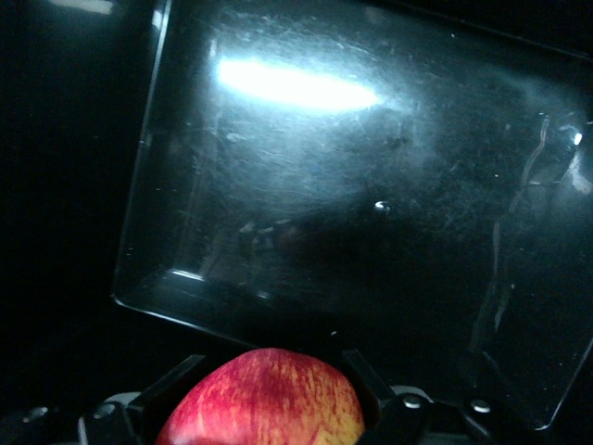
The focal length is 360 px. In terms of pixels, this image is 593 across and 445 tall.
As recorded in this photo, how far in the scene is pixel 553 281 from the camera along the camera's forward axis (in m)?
0.21

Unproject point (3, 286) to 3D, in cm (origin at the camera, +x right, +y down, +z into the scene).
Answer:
(-13.3, 2.7, 16.0)

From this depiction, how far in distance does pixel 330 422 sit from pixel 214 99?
0.17 metres

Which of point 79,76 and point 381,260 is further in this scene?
point 381,260

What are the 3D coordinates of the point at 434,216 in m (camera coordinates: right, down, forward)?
(0.079, -0.006, 0.209)

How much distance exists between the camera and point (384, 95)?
0.20 metres

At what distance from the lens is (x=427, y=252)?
0.700 feet

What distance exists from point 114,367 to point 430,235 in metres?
0.19

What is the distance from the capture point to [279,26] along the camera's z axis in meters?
0.19

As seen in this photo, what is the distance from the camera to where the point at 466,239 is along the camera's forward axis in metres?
0.21

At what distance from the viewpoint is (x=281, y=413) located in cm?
9.2

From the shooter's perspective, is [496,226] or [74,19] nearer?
[74,19]

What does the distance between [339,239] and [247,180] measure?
2.55 inches

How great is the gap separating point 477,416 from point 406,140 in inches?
5.67

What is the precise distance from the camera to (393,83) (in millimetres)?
196

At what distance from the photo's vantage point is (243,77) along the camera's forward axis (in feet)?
0.66

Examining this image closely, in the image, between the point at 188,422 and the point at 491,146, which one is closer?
the point at 188,422

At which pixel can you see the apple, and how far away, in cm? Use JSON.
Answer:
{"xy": [264, 401], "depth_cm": 9.5}
